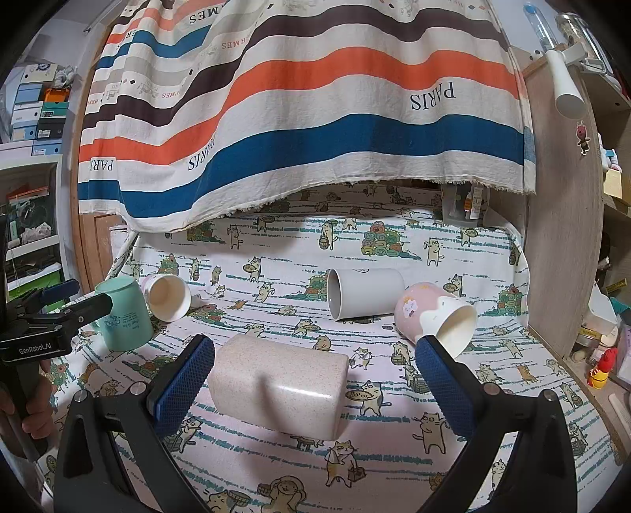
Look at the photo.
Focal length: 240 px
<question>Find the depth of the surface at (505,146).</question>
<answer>27.3 centimetres</answer>
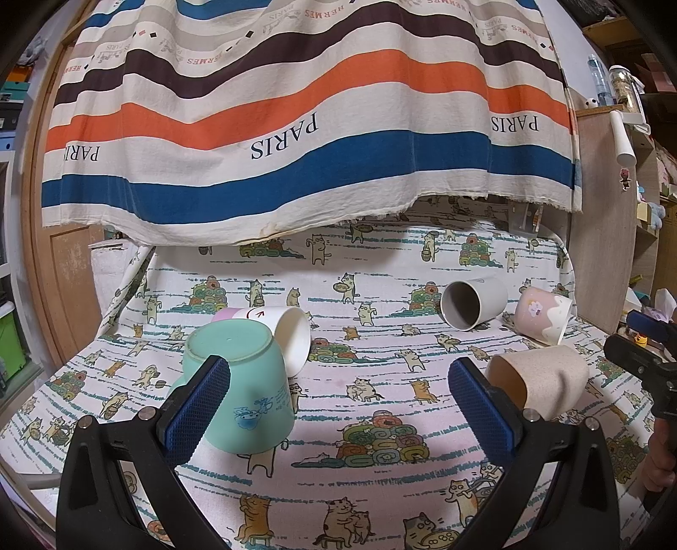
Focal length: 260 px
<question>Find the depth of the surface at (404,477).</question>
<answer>15.0 centimetres</answer>
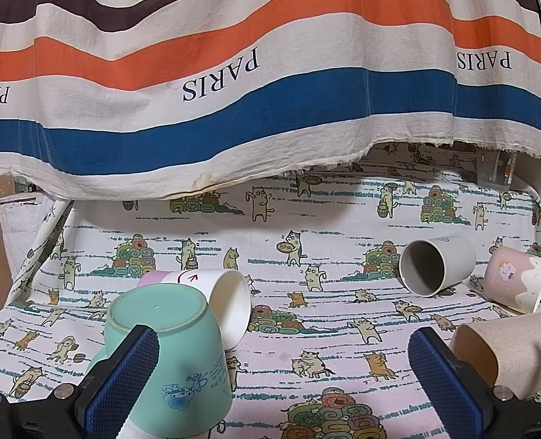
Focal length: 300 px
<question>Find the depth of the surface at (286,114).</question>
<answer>31.5 centimetres</answer>
